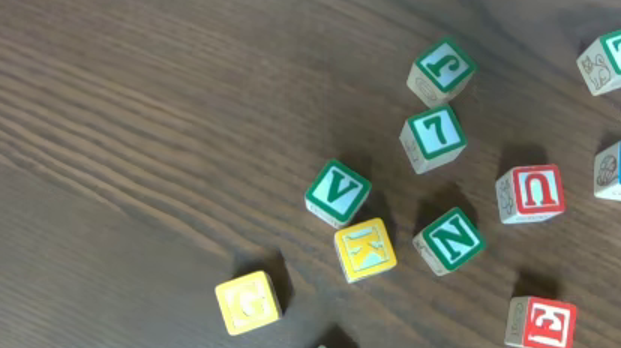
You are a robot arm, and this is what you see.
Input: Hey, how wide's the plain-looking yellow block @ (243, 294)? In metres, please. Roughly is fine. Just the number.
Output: 0.03
